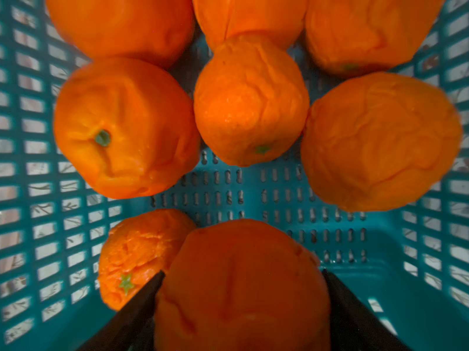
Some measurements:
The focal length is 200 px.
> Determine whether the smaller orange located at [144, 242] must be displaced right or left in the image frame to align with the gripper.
Right.
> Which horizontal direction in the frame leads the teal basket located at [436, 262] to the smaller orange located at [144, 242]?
Left.
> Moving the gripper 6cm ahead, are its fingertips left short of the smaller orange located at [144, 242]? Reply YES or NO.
NO.
